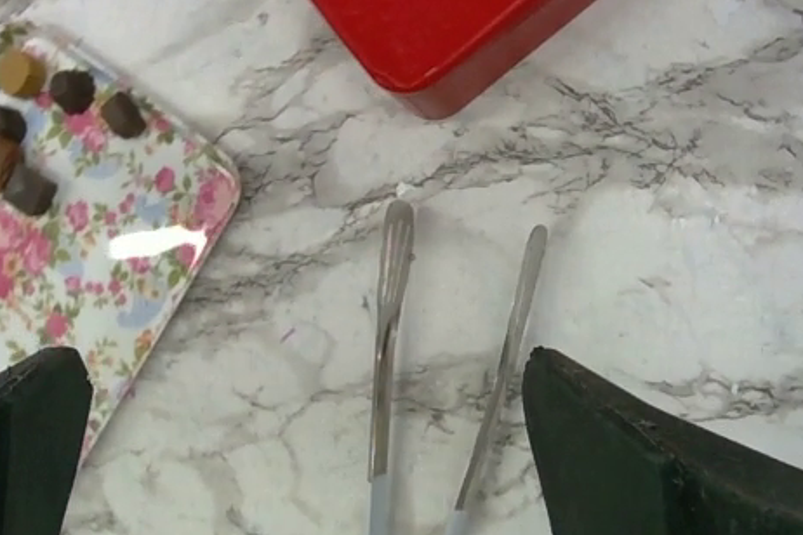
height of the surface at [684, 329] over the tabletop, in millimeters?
It's 0 mm up.

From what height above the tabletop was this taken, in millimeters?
It's 400 mm up.

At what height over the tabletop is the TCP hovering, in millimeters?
The drop is 262 mm.

